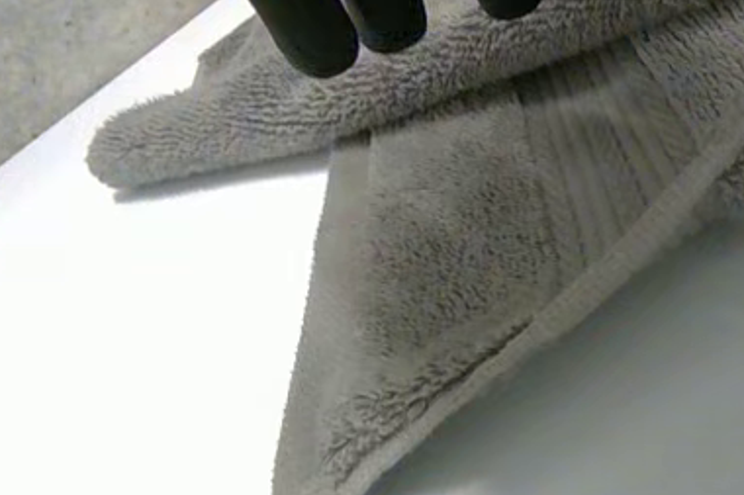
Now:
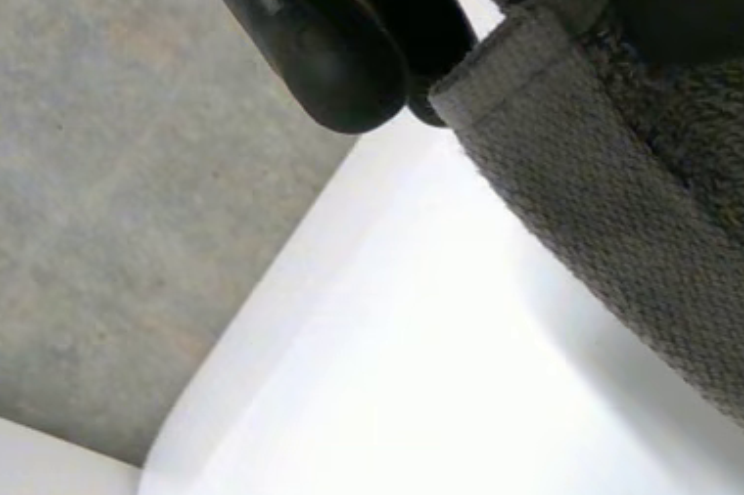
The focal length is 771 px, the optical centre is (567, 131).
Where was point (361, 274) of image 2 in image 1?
out of view
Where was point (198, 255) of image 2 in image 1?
out of view
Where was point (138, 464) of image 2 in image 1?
out of view
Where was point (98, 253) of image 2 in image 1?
out of view
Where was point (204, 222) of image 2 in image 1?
out of view
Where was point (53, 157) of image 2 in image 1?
out of view
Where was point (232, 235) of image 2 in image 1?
out of view
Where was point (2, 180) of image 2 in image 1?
out of view
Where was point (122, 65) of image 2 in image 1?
out of view
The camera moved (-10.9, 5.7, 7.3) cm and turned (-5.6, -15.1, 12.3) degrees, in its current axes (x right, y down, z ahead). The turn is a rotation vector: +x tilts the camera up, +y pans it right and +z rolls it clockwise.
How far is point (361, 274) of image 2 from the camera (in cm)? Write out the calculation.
In image 1: out of view, so can't triangulate
Depth by eye ≈ 38.8 cm
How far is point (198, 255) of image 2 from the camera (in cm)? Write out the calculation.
In image 1: out of view, so can't triangulate
Depth by eye ≈ 54.0 cm
